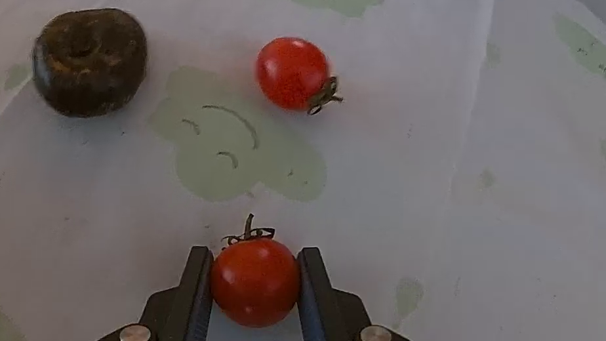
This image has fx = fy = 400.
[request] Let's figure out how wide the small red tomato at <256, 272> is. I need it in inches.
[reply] It measures about 1.0 inches.
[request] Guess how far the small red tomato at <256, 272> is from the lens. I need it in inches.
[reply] Approximately 4.1 inches.
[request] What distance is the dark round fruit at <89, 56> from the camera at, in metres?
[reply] Close to 0.125 metres.
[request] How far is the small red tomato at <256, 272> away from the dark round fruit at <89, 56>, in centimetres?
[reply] That's roughly 8.8 centimetres.
